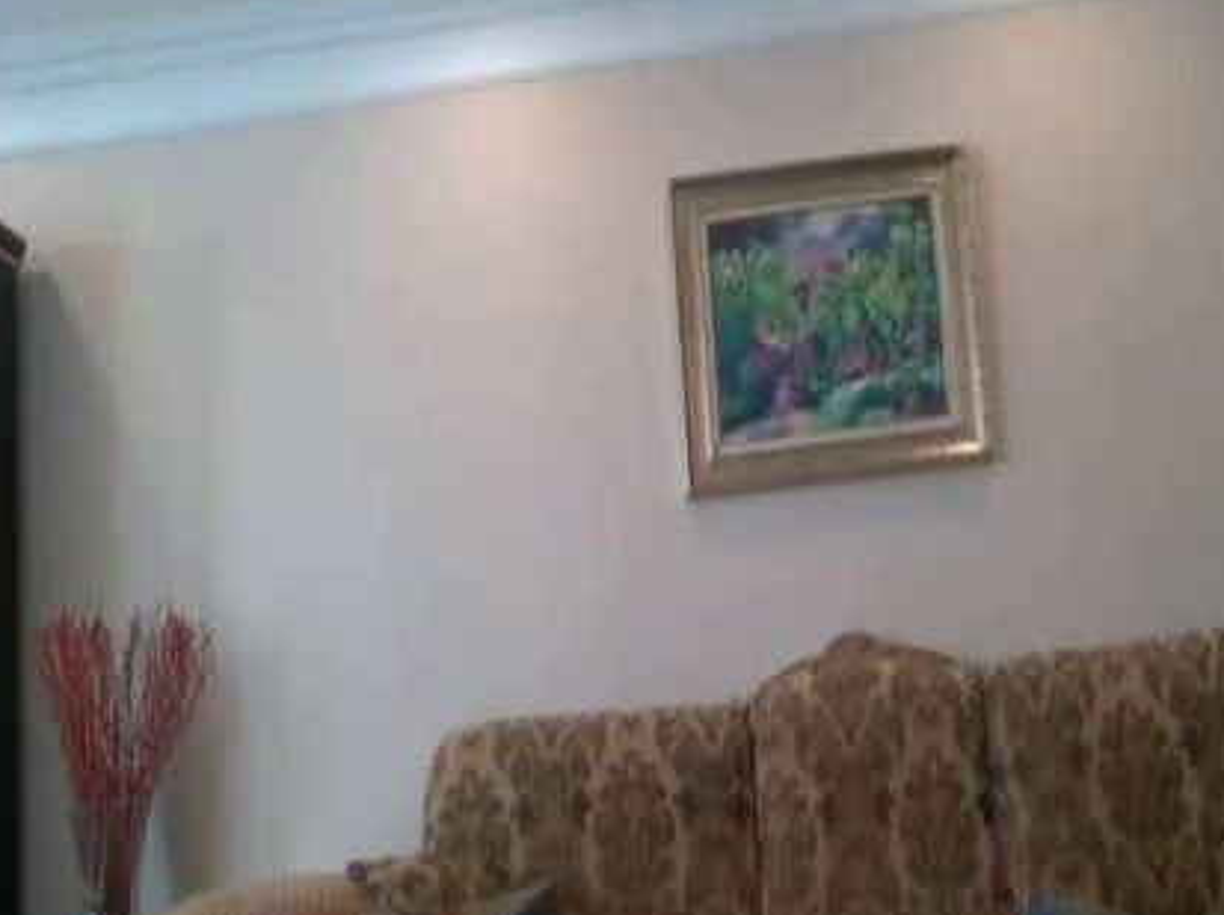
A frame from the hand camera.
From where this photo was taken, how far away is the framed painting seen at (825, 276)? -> approx. 2.60 metres
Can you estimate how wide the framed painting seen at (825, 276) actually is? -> approx. 0.79 metres
